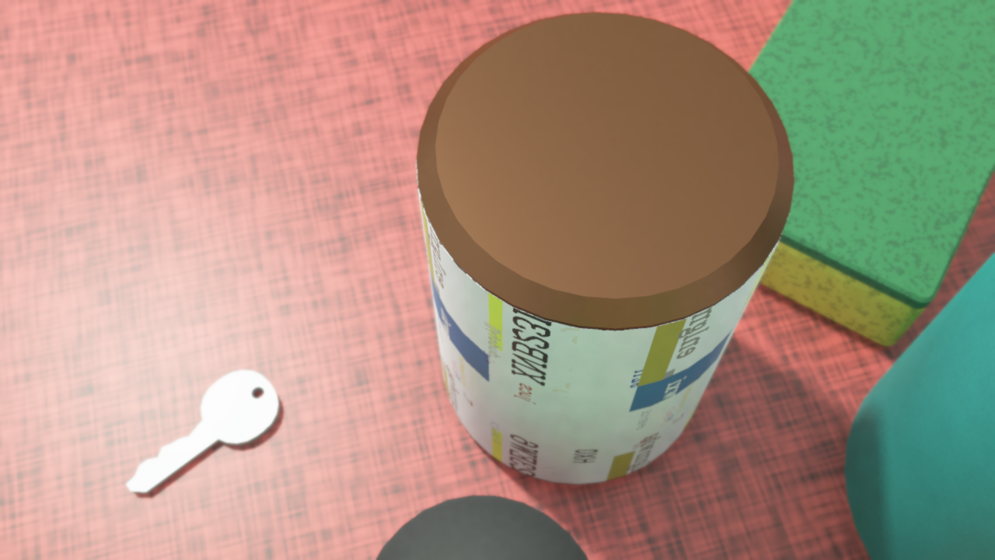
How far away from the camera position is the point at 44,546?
269 mm

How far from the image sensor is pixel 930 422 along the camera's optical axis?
221 millimetres

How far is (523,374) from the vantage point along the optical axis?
211mm

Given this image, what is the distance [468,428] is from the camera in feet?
0.904

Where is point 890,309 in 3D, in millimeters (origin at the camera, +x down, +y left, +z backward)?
(8, -108, -277)

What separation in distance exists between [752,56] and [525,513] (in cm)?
19.1

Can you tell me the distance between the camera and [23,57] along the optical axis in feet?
1.131

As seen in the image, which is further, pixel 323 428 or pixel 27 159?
pixel 27 159

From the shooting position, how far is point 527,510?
0.230 meters

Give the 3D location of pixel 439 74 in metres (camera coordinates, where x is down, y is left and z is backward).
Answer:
(-0.069, 0.020, -0.341)

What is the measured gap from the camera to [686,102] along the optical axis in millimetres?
199

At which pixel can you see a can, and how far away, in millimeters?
(594, 235), 186 millimeters

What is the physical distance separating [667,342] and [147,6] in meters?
0.250

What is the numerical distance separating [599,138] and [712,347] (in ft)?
0.166

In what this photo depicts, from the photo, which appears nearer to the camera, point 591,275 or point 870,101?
point 591,275

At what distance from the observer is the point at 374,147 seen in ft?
1.074

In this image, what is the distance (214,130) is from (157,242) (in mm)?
44

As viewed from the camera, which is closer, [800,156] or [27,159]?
[800,156]
